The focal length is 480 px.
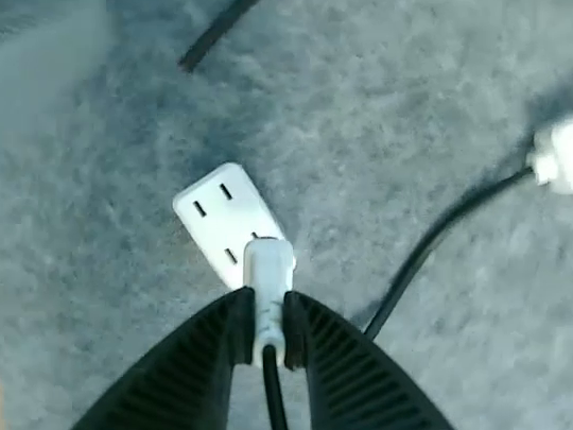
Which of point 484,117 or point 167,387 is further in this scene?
point 484,117

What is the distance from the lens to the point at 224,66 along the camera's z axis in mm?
200

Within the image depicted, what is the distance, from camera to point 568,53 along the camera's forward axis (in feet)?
0.646

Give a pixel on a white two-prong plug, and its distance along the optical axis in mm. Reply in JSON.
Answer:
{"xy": [268, 264], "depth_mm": 140}

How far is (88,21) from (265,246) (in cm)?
13.0

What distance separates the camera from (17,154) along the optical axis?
20.5 cm

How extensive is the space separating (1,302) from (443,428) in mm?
195

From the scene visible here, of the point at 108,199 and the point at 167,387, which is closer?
the point at 167,387

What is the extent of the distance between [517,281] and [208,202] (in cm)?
13.3

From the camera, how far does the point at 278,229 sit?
19.0 centimetres

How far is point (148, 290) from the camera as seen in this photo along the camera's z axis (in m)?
0.205

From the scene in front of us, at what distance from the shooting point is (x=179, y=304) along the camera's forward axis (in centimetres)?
20.4

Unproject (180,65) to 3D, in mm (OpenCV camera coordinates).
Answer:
(-44, -62, 200)

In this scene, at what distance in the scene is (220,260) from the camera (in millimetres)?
190

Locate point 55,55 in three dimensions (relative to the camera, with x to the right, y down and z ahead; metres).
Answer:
(-0.095, -0.066, 0.203)

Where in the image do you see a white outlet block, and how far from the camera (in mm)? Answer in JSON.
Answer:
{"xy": [213, 217], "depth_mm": 190}

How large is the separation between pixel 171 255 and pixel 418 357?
0.114 metres

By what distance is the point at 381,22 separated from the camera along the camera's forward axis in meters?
0.196

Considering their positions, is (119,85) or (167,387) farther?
(119,85)
